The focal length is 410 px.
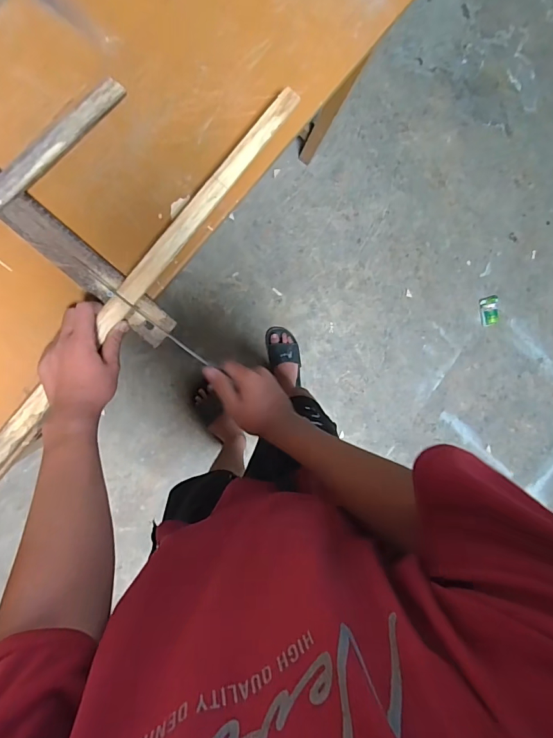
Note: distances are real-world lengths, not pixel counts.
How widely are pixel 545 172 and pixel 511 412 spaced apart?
915 mm

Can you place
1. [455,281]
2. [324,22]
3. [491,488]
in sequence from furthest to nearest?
[455,281]
[324,22]
[491,488]

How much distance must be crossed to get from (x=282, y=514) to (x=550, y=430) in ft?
5.254

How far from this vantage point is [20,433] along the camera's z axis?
1.806ft

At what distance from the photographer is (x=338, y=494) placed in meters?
0.509

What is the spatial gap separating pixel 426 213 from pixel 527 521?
1.437 meters

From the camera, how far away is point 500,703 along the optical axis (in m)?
0.177

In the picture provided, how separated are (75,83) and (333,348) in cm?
108.0

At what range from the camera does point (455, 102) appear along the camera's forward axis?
4.834ft

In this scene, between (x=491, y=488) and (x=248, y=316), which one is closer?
(x=491, y=488)

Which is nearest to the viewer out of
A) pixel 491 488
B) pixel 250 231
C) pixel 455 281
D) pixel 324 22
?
pixel 491 488

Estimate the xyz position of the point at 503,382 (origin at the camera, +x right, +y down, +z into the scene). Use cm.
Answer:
(87.0, 5.3, 158.1)

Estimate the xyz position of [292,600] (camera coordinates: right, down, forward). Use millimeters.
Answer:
(11, 166, 296)

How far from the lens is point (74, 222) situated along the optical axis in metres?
0.557

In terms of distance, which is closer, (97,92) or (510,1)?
(97,92)

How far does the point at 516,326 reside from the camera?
157.2 centimetres

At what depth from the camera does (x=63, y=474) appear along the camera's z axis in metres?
0.428

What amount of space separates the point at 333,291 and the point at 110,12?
40.07 inches

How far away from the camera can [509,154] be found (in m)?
1.545

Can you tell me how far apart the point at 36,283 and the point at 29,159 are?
0.158m

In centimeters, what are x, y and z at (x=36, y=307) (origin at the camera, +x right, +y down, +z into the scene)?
(-32.6, -8.3, 56.3)

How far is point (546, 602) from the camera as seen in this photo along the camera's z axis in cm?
21.6

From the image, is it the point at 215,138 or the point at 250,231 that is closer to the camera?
the point at 215,138
